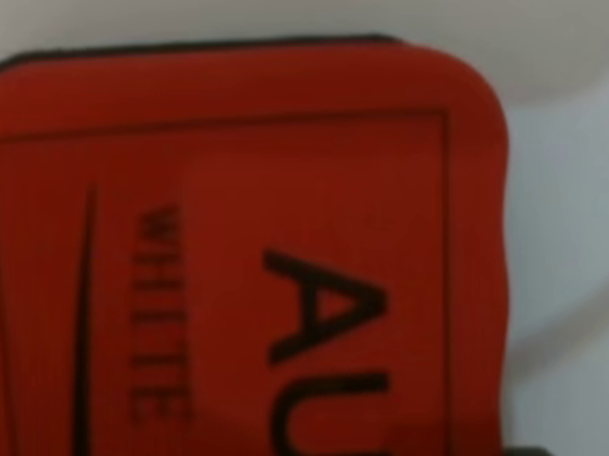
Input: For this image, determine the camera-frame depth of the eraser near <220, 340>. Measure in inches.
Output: It's about 4.2 in away.
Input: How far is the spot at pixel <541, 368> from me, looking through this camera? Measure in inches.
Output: 5.7 in or so.
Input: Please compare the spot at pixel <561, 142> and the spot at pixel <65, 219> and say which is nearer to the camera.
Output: The nearer one is the spot at pixel <65, 219>.
